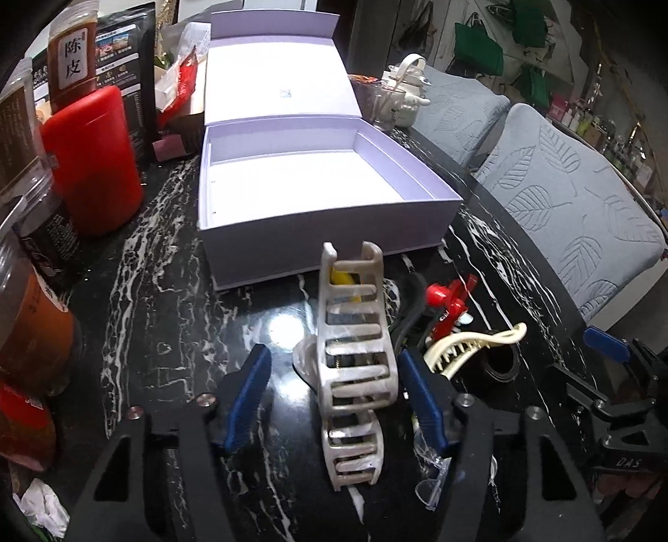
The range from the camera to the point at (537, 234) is 376 mm.
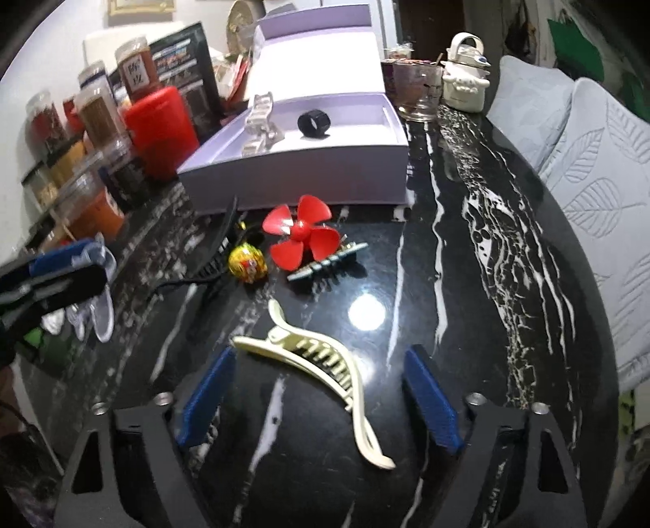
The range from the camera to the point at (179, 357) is 150 mm.
